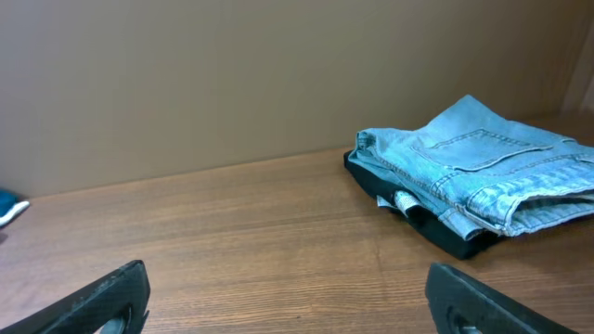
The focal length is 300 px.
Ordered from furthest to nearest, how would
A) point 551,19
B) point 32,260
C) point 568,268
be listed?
point 551,19 → point 32,260 → point 568,268

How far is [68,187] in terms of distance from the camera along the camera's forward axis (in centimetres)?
67.6

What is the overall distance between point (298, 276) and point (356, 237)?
0.09 metres

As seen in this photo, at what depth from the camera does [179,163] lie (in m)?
0.65

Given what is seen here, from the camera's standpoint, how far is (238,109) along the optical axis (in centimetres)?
58.7

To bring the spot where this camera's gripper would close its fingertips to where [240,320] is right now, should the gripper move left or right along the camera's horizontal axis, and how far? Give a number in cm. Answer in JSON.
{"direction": "left", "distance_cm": 5.3}

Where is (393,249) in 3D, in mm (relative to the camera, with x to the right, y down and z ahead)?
(116, 96, 348)

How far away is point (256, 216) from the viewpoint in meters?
0.46

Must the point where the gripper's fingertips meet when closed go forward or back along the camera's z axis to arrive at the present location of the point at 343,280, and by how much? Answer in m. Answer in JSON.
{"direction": "forward", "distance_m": 0.227}

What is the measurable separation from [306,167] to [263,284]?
276 mm

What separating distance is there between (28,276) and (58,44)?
1.259ft

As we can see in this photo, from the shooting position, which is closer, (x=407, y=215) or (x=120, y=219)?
(x=407, y=215)

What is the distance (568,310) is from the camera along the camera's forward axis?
252 millimetres

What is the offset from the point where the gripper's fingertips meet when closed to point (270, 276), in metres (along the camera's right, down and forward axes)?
(-0.027, 0.092, 0.251)

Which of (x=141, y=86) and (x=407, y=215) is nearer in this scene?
(x=407, y=215)

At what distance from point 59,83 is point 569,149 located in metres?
0.78

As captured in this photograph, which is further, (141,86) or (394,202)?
(141,86)

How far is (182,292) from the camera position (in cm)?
34.7

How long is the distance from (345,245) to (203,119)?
0.38 m

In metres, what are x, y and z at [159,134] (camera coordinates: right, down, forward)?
(-0.274, -0.066, 0.611)

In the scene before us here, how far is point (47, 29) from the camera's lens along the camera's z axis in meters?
0.51

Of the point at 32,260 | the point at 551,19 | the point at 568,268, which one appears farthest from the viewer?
the point at 551,19

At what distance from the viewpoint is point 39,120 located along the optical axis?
23.29 inches

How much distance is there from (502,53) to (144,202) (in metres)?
0.71

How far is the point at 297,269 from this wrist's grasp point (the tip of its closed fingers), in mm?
267

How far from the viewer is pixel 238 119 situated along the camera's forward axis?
0.60m

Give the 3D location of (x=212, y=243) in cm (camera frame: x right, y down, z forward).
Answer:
(-11.5, 10.8, 42.0)
